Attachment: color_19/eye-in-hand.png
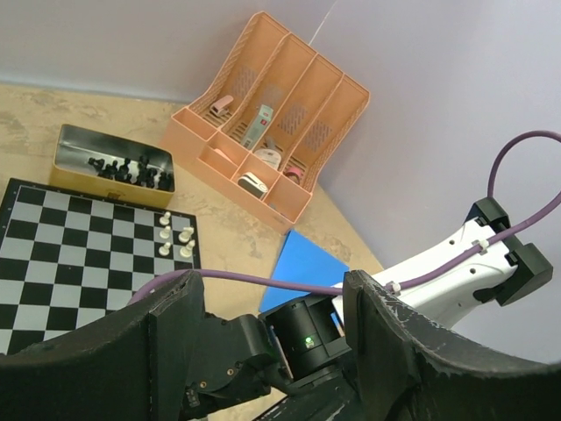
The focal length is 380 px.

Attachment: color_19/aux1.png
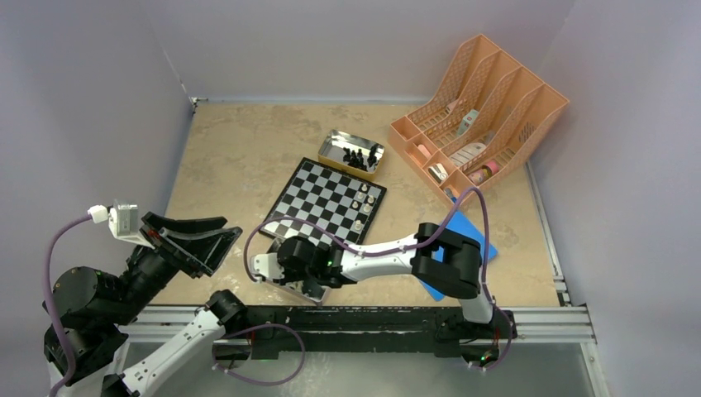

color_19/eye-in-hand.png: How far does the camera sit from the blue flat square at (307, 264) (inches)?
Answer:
31.2
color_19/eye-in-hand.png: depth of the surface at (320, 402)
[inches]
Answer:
23.5
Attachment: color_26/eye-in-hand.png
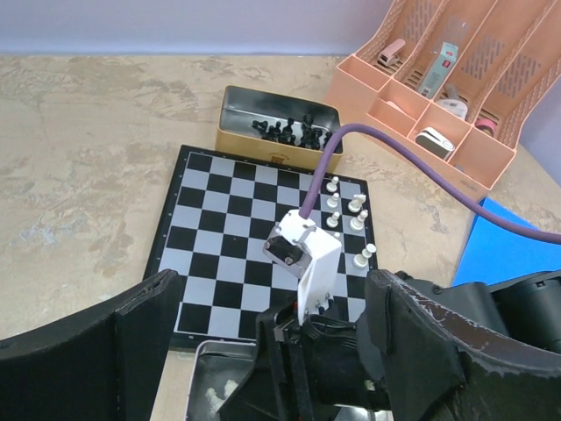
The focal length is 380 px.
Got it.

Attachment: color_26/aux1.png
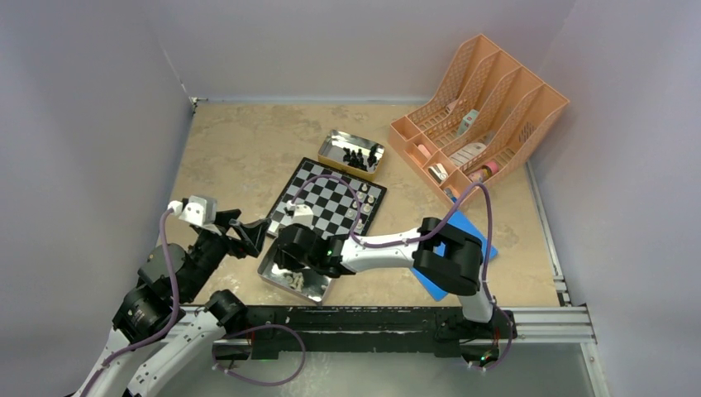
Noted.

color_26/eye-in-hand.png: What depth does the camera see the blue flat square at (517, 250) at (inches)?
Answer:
22.8
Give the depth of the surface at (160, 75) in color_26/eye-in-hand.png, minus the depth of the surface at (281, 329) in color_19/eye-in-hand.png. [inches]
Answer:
11.2
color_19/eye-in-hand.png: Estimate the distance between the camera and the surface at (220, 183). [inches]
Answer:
31.5
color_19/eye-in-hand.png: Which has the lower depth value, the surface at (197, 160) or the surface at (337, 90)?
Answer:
surface at (197, 160)
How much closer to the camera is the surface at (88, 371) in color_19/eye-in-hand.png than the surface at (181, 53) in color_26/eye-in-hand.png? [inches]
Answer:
25.8
